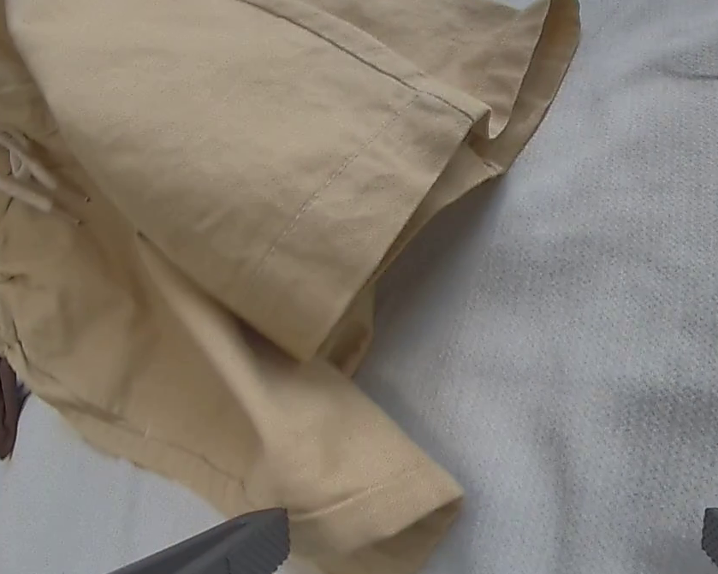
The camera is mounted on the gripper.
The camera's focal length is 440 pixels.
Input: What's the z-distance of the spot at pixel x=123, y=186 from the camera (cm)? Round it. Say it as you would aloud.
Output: fourteen centimetres
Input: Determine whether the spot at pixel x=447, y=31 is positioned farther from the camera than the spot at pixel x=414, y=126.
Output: yes
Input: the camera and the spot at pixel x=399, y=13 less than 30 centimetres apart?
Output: yes
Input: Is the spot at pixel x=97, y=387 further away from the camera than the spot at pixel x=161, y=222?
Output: yes
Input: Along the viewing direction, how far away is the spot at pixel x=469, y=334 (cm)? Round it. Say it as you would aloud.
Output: fourteen centimetres
